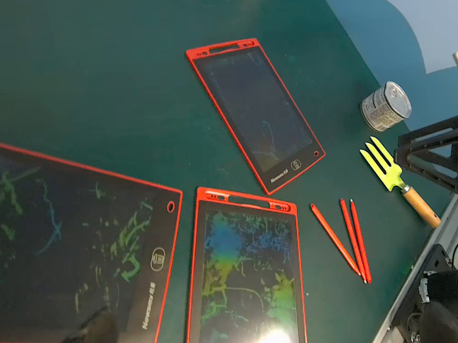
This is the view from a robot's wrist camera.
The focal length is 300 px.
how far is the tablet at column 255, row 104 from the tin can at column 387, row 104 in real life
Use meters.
It comes to 0.258m.
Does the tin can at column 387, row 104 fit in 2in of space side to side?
no
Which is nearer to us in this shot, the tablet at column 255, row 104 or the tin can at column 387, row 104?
The tablet.
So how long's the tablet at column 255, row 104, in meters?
That's around 0.218m.
